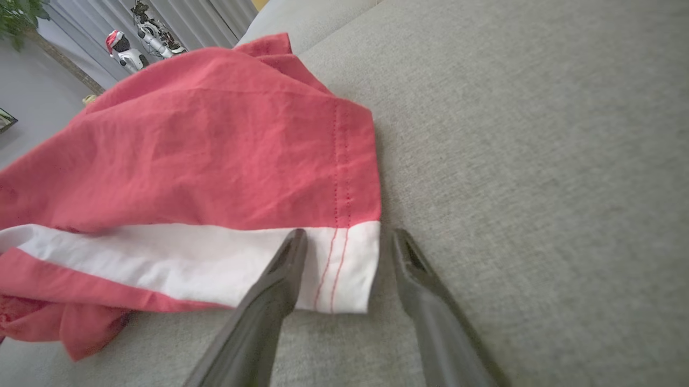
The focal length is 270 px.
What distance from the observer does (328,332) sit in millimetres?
90

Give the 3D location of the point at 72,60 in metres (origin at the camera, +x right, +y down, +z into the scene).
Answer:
(-2.741, -1.557, 2.495)

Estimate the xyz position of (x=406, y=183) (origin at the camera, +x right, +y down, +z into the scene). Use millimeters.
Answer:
(24, -13, 105)

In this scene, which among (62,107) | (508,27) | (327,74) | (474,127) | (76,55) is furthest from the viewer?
(76,55)

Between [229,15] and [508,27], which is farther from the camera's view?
[229,15]

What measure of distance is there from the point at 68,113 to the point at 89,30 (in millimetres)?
1157

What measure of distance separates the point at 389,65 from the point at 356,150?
77 mm

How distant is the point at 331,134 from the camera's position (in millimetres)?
123

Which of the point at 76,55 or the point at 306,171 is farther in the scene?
the point at 76,55

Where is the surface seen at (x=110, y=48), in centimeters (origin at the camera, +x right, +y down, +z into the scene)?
(-252.5, -179.6, 271.6)

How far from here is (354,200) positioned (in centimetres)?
11.2

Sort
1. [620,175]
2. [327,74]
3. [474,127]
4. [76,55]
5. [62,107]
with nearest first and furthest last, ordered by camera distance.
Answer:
1. [620,175]
2. [474,127]
3. [327,74]
4. [62,107]
5. [76,55]

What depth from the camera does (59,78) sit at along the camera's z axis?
250.1 cm

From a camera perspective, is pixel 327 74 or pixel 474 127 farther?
pixel 327 74

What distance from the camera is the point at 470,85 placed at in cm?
11.6

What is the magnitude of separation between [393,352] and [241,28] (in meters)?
3.866

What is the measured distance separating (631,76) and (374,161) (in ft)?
0.304

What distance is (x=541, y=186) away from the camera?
0.265 ft

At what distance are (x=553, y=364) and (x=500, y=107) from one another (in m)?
0.089

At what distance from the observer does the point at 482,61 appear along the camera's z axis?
0.398ft

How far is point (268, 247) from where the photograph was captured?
11.6 centimetres

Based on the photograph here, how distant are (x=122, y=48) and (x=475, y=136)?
402.3 cm

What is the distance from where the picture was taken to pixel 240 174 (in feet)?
0.398
